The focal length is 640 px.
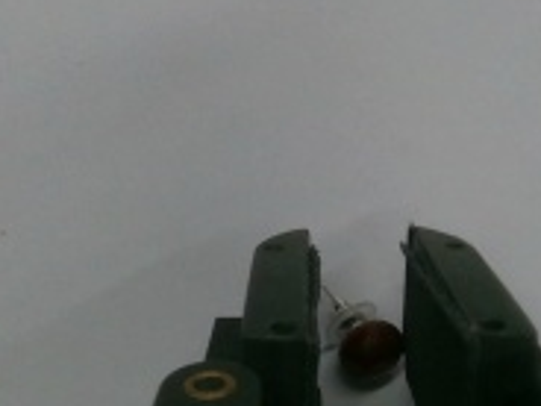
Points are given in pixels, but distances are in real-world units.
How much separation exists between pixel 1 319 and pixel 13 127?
0.042 meters

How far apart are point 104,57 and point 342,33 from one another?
5.4 cm

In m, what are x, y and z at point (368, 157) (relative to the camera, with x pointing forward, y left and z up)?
(0.133, -0.020, 0.009)

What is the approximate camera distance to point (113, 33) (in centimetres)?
14.8

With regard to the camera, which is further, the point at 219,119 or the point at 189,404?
the point at 219,119

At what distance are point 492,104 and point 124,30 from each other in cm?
8.3

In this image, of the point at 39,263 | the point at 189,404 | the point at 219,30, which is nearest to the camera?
the point at 189,404

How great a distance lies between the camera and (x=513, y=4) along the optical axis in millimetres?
152

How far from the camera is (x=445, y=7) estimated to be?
0.496 ft

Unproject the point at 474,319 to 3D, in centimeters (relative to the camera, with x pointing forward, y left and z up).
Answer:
(7.0, -2.3, -1.3)

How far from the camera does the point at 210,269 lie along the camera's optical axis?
0.398 feet

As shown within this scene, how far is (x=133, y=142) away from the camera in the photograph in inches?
5.29

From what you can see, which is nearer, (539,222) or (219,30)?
(539,222)

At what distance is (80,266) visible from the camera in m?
0.122

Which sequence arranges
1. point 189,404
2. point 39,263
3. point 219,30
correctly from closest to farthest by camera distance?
point 189,404
point 39,263
point 219,30

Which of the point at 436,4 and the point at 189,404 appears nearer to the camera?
the point at 189,404

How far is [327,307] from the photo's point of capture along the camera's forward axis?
11.5 cm

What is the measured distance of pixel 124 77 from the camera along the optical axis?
0.466 feet

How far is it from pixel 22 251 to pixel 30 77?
4.1 cm

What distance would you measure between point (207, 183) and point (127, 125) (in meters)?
0.022

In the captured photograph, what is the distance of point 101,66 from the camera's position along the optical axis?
0.144 metres

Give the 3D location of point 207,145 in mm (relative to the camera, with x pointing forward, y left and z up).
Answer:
(134, 13, 12)

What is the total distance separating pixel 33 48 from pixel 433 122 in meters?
0.090
